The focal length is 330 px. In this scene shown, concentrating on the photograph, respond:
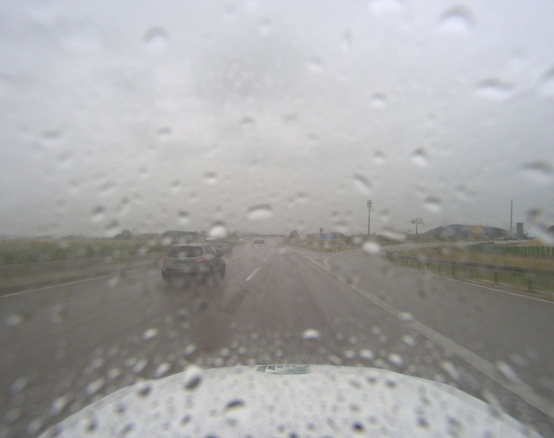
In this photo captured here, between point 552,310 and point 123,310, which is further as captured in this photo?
point 123,310

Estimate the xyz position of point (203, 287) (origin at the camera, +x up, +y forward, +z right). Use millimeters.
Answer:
(-2157, 10253, -2327)

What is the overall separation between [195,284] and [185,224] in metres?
1.85

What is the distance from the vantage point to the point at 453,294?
30.7 ft

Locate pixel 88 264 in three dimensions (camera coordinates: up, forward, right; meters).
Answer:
(-2.31, 16.55, -9.57)

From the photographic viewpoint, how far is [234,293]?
9737 millimetres

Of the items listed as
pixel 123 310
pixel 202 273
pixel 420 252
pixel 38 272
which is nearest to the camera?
pixel 123 310

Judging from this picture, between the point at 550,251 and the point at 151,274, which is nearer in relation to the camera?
the point at 151,274

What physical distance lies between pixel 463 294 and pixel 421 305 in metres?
3.00

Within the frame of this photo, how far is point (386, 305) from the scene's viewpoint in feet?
24.4

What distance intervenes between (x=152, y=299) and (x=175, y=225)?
2263 mm

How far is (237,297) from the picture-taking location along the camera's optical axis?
352 inches

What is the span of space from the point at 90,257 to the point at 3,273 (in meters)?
5.81

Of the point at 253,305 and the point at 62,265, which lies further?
the point at 62,265

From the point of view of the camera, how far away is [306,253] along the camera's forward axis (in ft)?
192

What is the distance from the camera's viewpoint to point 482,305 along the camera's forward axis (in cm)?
748

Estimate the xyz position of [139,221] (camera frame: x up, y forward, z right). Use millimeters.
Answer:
(-74, 9786, -4100)

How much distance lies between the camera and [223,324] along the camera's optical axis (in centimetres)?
596

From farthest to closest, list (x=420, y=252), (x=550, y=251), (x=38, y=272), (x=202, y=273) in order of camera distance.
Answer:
(x=420, y=252), (x=550, y=251), (x=38, y=272), (x=202, y=273)

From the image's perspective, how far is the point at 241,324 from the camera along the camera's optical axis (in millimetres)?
5890

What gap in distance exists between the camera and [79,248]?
1666 centimetres

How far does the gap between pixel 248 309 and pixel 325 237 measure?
2043 inches

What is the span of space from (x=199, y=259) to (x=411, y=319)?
21.0 ft
